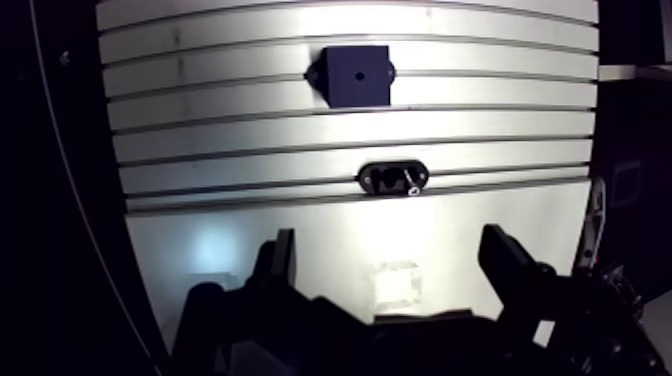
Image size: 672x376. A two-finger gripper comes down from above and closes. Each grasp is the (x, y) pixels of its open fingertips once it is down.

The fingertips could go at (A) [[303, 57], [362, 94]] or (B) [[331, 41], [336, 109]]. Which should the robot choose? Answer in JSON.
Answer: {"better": "B", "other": "finger_hits_object"}

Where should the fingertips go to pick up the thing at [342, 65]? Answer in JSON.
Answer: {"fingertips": [[350, 40], [353, 110]]}

